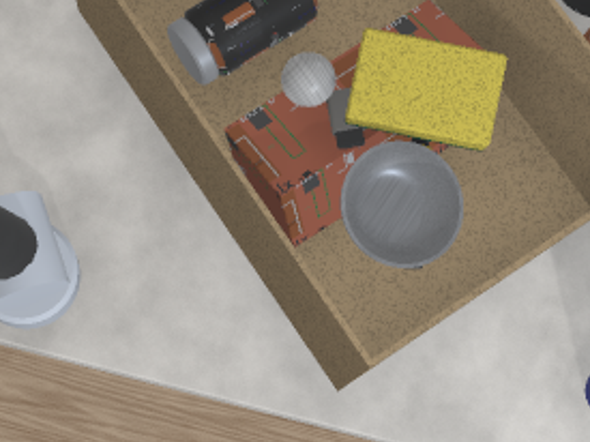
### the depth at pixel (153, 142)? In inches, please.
Around 42.0 inches

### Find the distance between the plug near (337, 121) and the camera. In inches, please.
Around 38.1 inches

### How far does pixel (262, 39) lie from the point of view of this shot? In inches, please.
Around 41.1 inches

